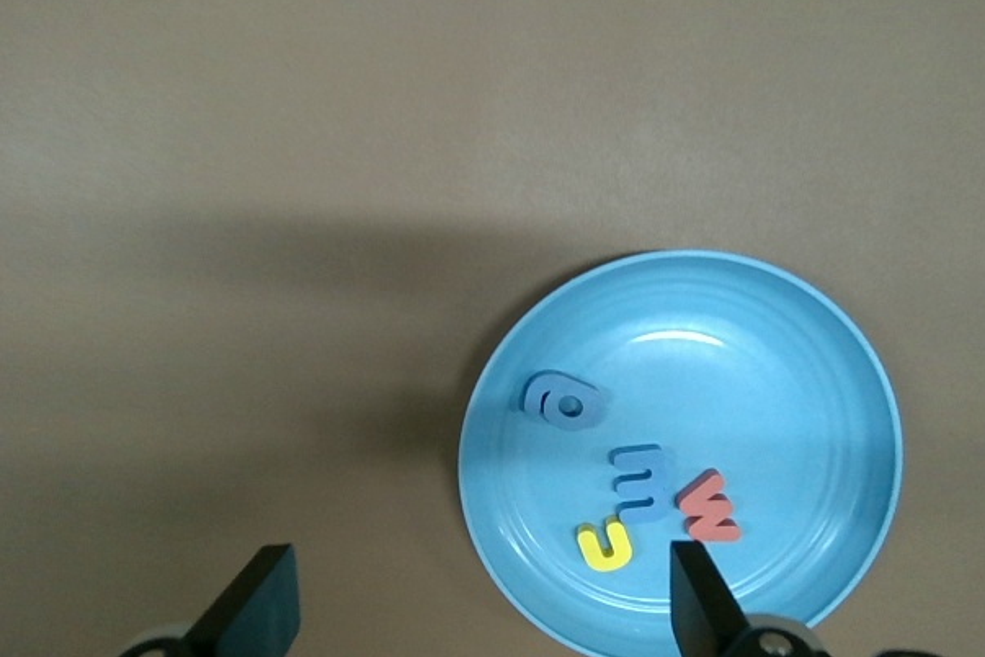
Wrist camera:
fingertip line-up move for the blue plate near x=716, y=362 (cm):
9.9 to the right / 2.5 up
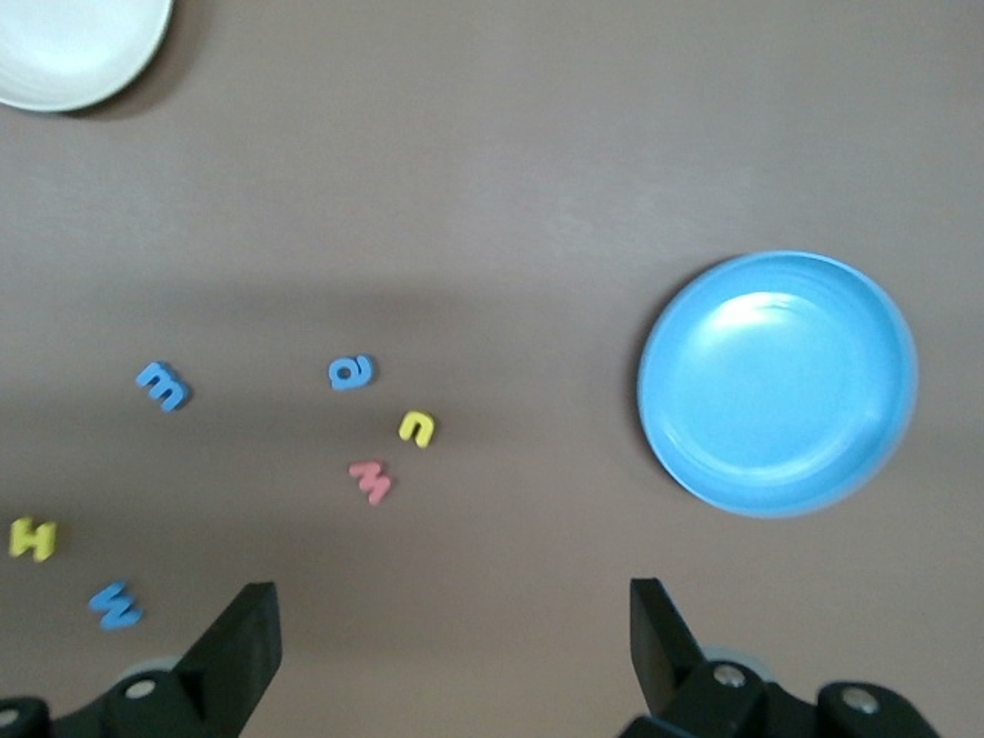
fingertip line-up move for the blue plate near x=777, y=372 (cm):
22.6 to the right / 2.6 up
